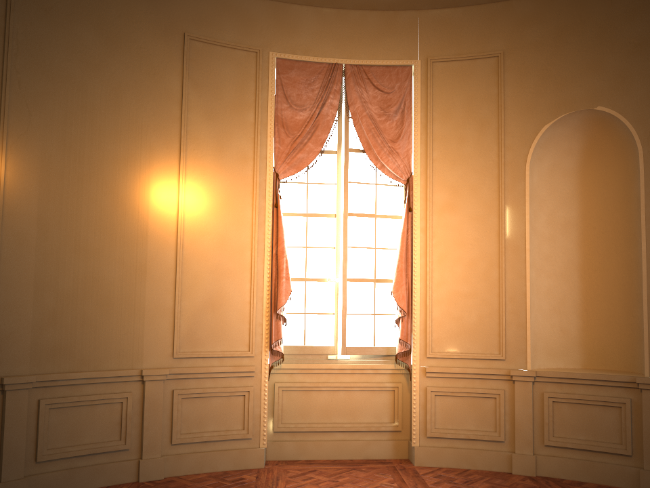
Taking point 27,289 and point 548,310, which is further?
point 548,310

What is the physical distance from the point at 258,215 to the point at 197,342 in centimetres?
124

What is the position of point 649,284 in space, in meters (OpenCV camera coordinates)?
(2.59, 0.32, 4.66)

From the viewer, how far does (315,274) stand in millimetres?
5742

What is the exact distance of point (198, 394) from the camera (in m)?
5.12

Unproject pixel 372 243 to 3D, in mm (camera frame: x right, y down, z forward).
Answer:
(451, -2, 5736)

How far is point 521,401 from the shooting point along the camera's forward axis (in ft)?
16.6

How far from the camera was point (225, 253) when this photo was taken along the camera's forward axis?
535 centimetres

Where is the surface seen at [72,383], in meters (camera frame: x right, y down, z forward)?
(-1.90, 1.06, 4.59)

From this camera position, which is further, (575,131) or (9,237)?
(575,131)

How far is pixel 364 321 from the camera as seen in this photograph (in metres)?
5.64

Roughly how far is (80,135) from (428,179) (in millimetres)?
2972

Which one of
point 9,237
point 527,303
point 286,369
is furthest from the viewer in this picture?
point 286,369

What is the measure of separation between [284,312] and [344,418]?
3.87ft

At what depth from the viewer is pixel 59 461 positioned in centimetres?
450

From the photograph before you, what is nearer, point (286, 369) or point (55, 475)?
point (55, 475)

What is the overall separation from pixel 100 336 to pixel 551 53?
4523mm

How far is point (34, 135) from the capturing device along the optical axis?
15.0 feet

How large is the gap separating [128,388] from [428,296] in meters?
2.68

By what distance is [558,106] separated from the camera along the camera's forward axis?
526cm

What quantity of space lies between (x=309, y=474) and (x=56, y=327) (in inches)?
91.8

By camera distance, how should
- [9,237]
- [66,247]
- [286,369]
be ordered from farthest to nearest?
[286,369] > [66,247] > [9,237]

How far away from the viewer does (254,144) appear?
18.2 feet
